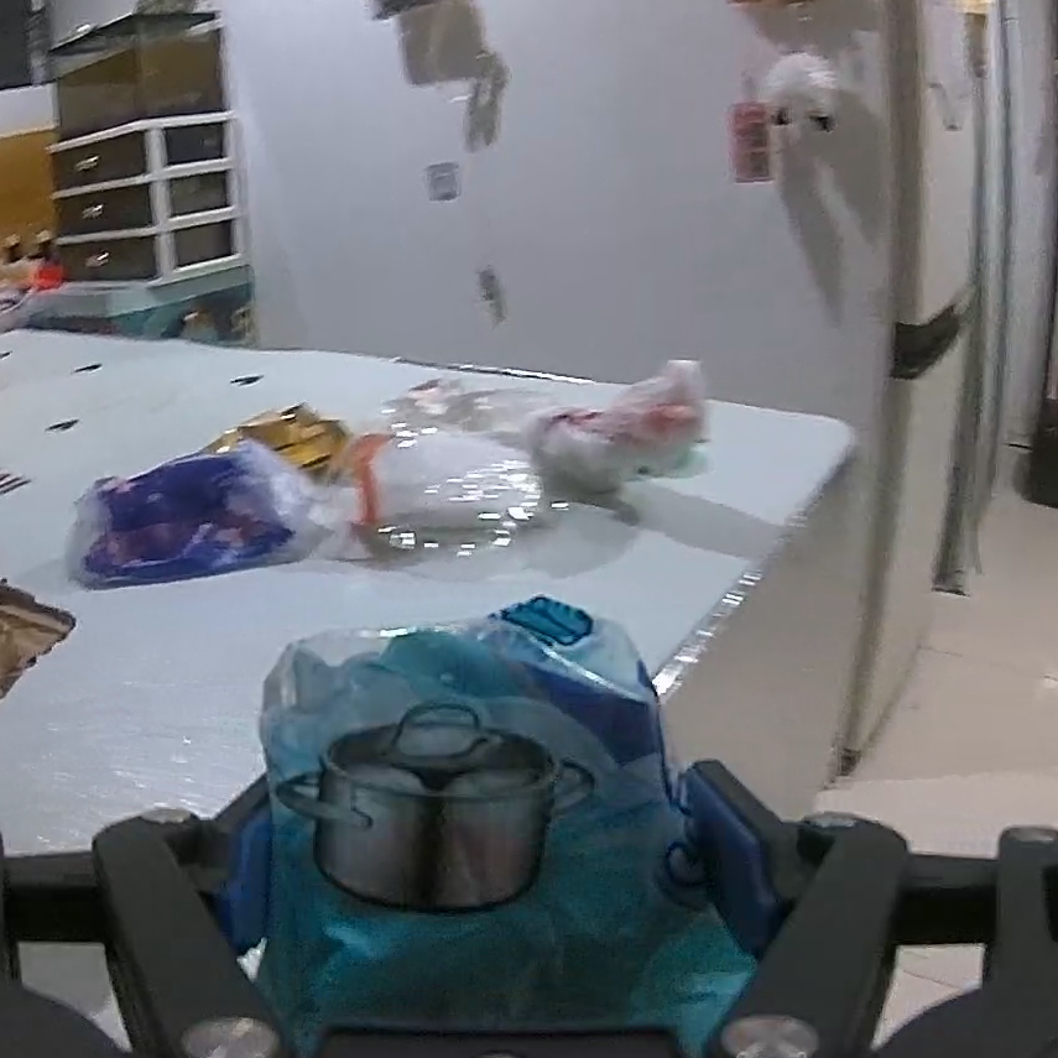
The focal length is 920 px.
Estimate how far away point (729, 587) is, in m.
0.40
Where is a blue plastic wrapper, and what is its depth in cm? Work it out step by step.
Pixel: (600, 939)
Edge pixels: (273, 824), (683, 823)
Span in the image = sqrt((683 - 273)**2 + (824 - 823)**2) = 410 px
True span ~ 5.5 cm
Distance = focal length * true span / span in the image = 920 * 5.5 / 410 = 12.3 cm
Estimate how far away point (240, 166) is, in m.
1.53
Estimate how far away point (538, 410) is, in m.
0.53
